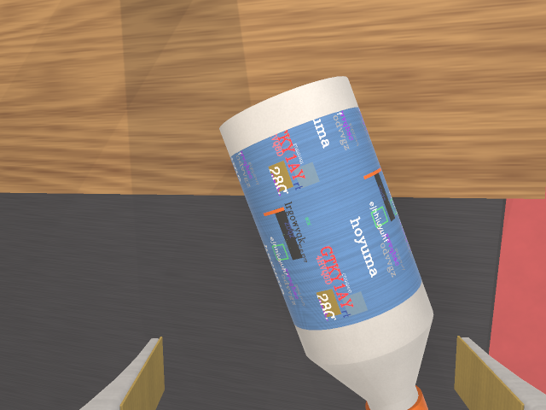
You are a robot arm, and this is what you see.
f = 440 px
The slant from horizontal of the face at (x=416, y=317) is 54 deg.
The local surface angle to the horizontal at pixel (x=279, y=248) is 36 deg.
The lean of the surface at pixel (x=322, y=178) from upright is 71 deg.
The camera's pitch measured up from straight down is 17 deg.
